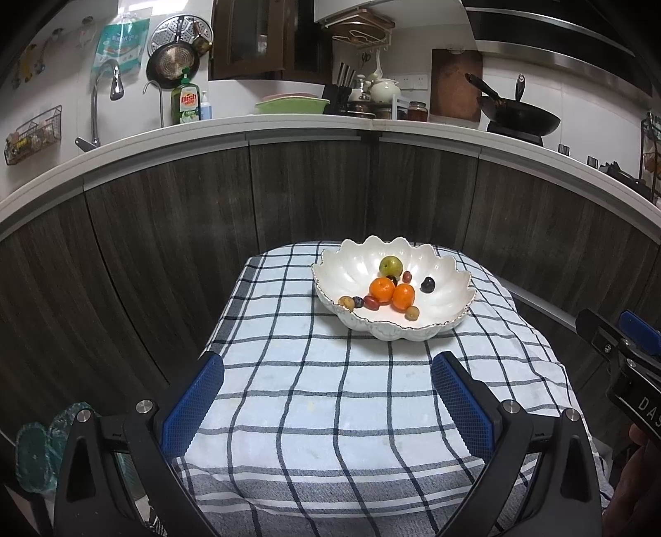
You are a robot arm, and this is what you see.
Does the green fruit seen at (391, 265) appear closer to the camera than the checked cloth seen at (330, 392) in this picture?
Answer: no
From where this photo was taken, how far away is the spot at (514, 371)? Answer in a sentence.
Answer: It's 29.3 cm away.
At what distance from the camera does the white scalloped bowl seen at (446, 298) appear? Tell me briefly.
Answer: Estimated at 43.4 cm.
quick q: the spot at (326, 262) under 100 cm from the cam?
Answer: yes
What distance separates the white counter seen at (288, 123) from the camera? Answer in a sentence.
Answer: That's 54.1 cm.
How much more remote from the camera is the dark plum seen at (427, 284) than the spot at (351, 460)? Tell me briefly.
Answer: About 24.3 cm further away.
